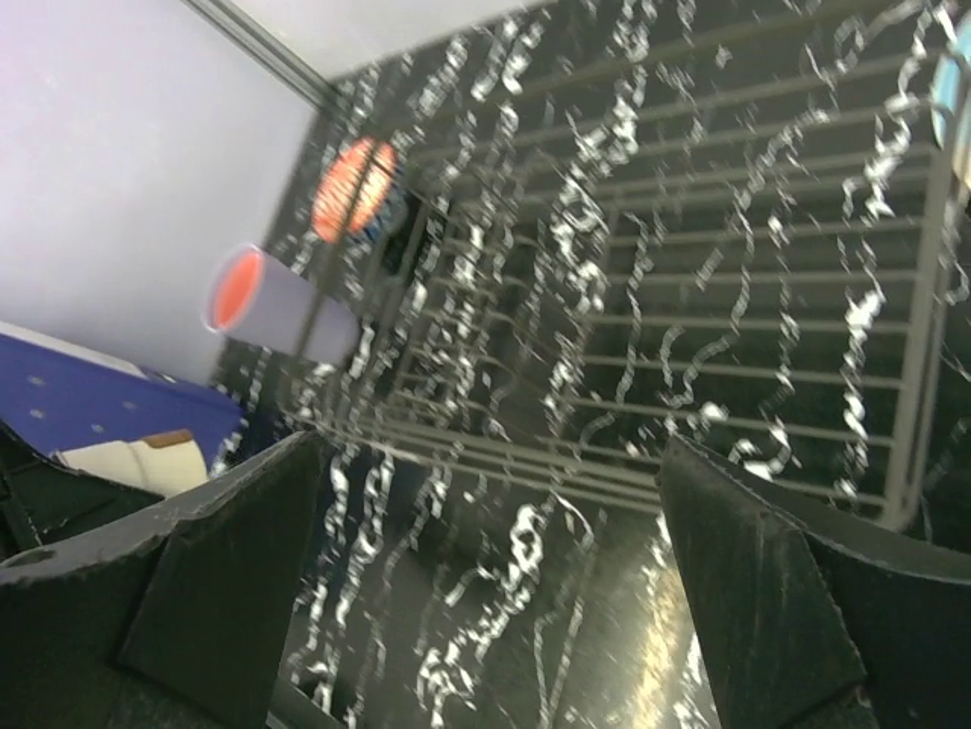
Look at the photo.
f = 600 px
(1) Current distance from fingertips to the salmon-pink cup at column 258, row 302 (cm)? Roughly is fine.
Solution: 42 centimeters
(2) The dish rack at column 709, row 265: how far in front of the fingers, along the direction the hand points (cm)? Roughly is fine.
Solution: 23 centimeters
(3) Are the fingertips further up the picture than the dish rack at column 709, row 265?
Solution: No
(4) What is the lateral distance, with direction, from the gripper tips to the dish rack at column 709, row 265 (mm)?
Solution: Right by 150 millimeters
